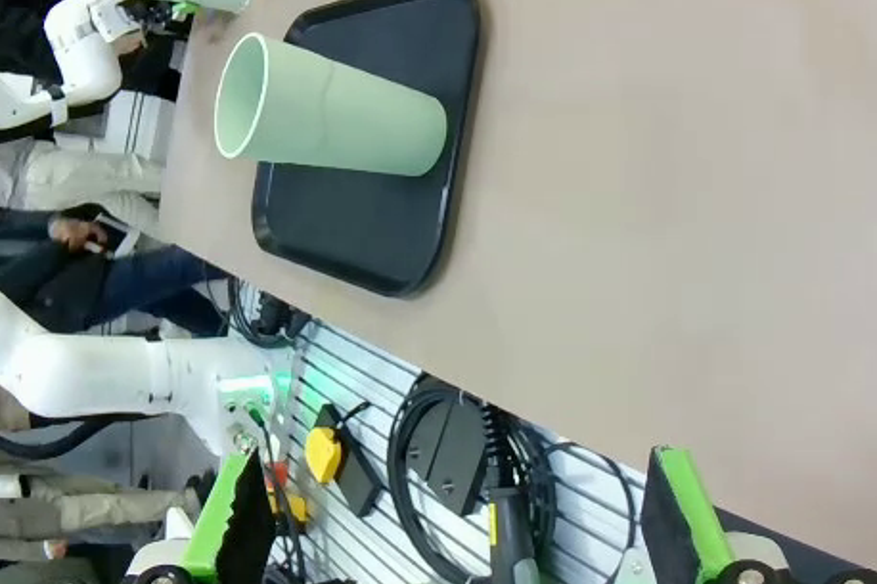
* **true width of the paper cup @ (290, 104):** 0.074 meters
* **the paper cup @ (290, 104) real-world length:** 0.172 meters
* **the paper cup @ (290, 104) distance from lens:** 0.430 meters
